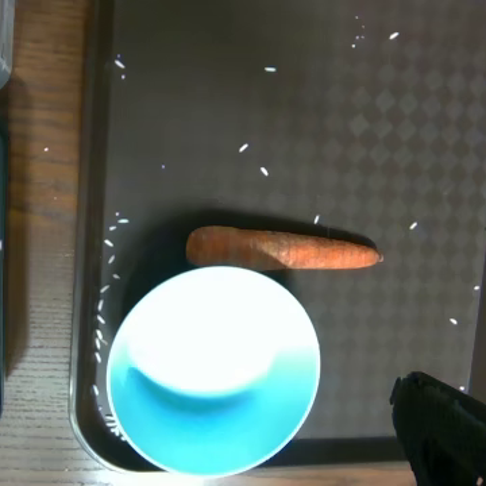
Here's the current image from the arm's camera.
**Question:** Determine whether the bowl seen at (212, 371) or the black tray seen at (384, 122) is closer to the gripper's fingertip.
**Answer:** bowl

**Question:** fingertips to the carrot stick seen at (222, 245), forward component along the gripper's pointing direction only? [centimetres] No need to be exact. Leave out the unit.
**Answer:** 18

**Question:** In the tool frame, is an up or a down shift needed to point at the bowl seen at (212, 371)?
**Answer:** down

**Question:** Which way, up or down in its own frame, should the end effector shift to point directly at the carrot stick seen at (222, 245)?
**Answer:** down

